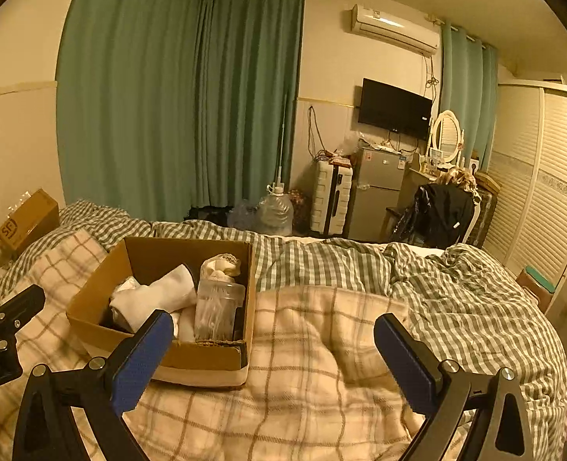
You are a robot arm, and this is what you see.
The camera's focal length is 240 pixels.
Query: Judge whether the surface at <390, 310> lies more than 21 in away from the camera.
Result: nope
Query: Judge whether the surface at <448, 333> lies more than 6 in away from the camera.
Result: yep
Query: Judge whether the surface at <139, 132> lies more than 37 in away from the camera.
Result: yep
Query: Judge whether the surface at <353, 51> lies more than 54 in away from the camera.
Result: yep
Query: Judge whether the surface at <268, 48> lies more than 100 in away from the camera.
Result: nope
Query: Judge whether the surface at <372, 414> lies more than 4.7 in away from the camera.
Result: yep
